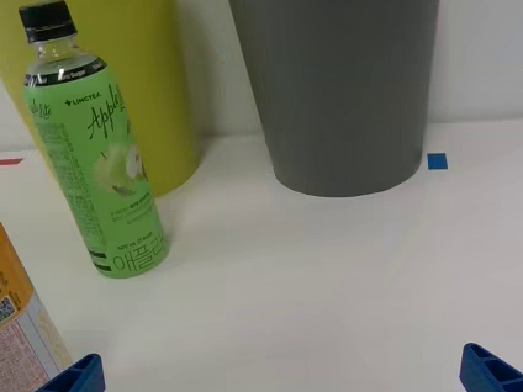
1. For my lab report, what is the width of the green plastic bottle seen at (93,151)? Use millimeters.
Roughly 62 millimeters
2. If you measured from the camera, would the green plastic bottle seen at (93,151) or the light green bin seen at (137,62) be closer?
The green plastic bottle
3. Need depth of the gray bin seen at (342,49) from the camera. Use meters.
Roughly 0.380 meters
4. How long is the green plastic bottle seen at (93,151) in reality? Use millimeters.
Roughly 206 millimeters
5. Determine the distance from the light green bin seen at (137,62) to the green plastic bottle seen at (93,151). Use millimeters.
Roughly 138 millimeters
